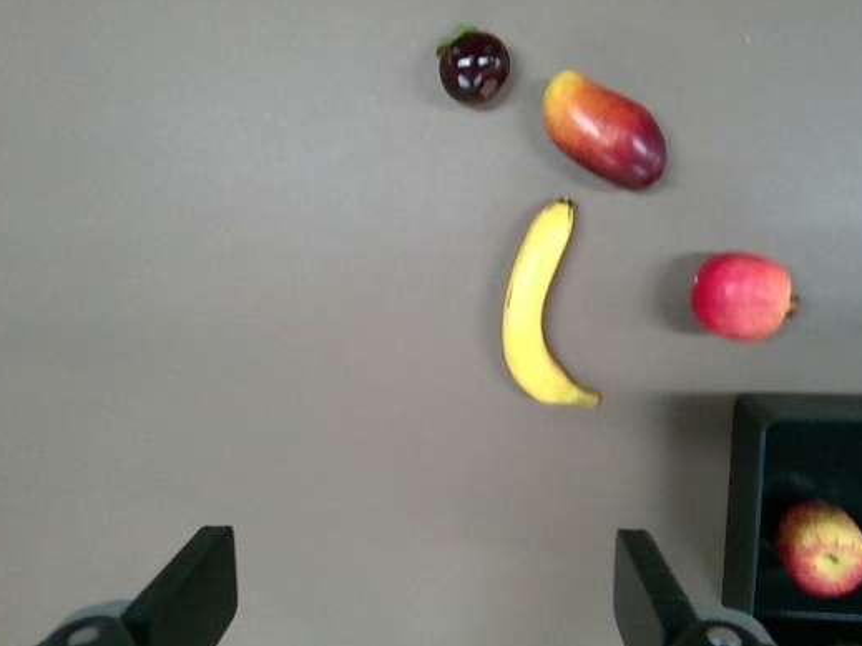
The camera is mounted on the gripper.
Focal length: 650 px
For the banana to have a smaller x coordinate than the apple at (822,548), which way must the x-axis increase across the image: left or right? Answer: Right
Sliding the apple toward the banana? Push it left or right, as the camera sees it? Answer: Left
